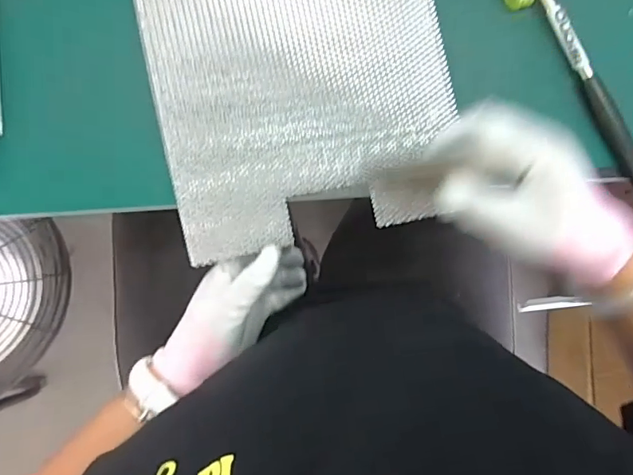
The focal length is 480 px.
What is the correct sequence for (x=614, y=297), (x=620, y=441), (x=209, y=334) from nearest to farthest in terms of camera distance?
(x=620, y=441) < (x=614, y=297) < (x=209, y=334)

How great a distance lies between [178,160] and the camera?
0.42 metres

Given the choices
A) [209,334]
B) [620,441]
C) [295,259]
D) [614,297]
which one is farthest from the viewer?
[295,259]

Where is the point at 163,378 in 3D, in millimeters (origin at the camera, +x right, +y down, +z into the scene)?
(-115, 107, 396)

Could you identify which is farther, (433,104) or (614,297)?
(433,104)

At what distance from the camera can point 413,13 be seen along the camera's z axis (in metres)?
0.42

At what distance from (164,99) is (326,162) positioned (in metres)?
0.14

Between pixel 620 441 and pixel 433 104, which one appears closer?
pixel 620 441

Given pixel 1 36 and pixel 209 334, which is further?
pixel 1 36

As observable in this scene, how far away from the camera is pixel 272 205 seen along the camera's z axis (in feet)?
1.40

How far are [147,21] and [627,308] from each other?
0.45 meters

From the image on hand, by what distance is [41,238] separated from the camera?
1.01m

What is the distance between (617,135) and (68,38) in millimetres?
540

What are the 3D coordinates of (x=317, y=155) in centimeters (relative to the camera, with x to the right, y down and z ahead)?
(0.2, -7.3, 42.7)

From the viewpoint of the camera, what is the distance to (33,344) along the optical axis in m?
1.03

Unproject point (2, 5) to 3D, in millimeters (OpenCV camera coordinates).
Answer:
(-283, -213, 471)

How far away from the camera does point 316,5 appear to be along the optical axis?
42.6 centimetres

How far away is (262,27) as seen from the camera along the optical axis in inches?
16.81

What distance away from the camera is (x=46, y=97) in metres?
0.51

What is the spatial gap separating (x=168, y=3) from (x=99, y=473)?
35.1 centimetres

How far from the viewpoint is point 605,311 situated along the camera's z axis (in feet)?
1.14

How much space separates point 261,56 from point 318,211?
624 millimetres

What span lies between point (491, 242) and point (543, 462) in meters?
0.13
